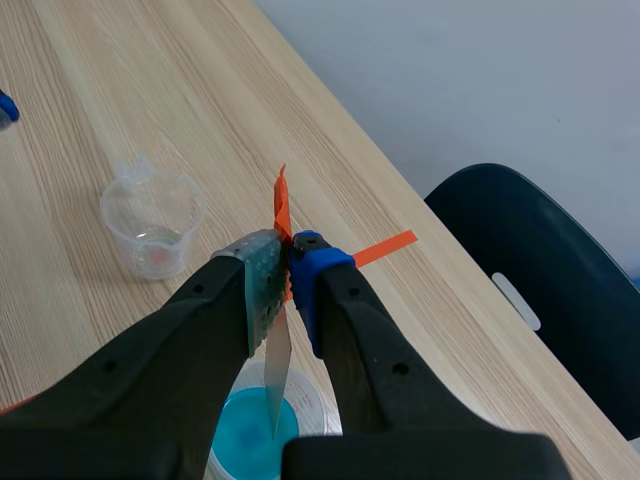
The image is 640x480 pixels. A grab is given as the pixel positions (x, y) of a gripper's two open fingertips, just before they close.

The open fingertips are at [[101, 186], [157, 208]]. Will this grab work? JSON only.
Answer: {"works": true}

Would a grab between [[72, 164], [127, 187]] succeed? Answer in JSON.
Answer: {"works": false, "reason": "finger_hits_object"}

